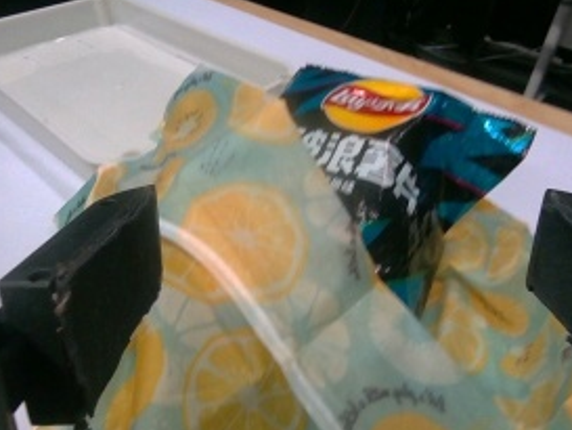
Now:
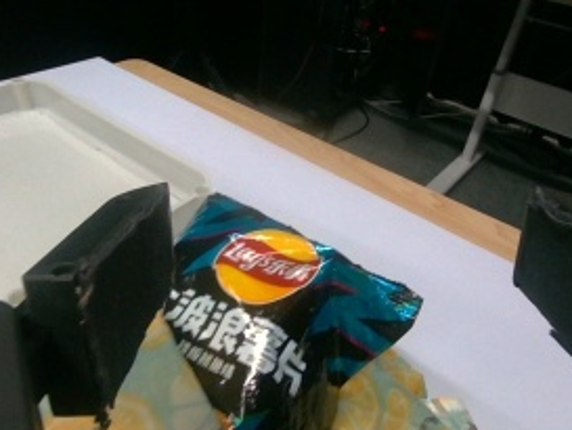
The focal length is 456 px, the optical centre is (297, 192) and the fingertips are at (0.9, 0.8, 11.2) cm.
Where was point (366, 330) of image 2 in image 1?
[474, 168]
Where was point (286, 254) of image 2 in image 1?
[391, 94]
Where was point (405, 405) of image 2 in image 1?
[516, 236]
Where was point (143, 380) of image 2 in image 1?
[278, 174]
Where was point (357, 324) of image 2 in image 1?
[464, 162]
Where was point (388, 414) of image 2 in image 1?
[498, 247]
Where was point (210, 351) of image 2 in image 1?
[328, 173]
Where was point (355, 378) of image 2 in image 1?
[458, 225]
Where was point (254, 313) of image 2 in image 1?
[368, 138]
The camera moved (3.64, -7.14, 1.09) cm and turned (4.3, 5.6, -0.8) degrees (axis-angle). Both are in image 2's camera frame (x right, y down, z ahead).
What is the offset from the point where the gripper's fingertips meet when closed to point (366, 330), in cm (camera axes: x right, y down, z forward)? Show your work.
Same point in image 1: (474, 168)
Lens distortion: small
With the camera's turn undone = (474, 168) rotated by (-4.3, -5.6, 0.8) degrees = (424, 205)
Shift in y = 205 − 330 = -125 px
Pixels from centre = 205 − 192 = 13 px
Depth = (focal length × move down − pixels from centre × move ahead) / shift = (456 × (-7.14) − 13 × 1.09) / (-125) = (-3255.84 − 14.17) / (-125) = -3270.01 / (-125) = 26.2 cm
Right of the camera = (x − centre x) × depth / focal length = (366 − 297) × 26.2 / 456 = 4.0 cm
Down from the camera = (y − centre y) × depth / focal length = (330 − 192) × 26.2 / 456 = 7.9 cm
Offset = (right, down, depth) − fingertips = (4.0, 7.9, 26.2) − (0.9, 0.8, 11.2) = (3.1, 7.1, 15.0) cm
Between the fingers? no
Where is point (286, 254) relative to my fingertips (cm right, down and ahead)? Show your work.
Same point in image 1: (391, 94)
Lens distortion: small
With the camera's turn undone = (391, 94) rotated by (-4.3, -5.6, 0.8) degrees = (345, 131)
Shift in y = 131 − 254 = -123 px
Pixels from centre = 131 − 192 = -61 px
Depth = (focal length × move down − pixels from centre × move ahead) / shift = (456 × (-7.14) − (-61) × 1.09) / (-123) = (-3255.84 − (-66.49)) / (-123) = -3189.35 / (-123) = 25.9 cm
Right of the camera = (x − centre x) × depth / focal length = (286 − 297) × 25.9 / 456 = -0.6 cm
Down from the camera = (y − centre y) × depth / focal length = (254 − 192) × 25.9 / 456 = 3.5 cm
Offset = (right, down, depth) − fingertips = (-0.6, 3.5, 25.9) − (0.9, 0.8, 11.2) = (-1.5, 2.7, 14.7) cm
Between the fingers? no
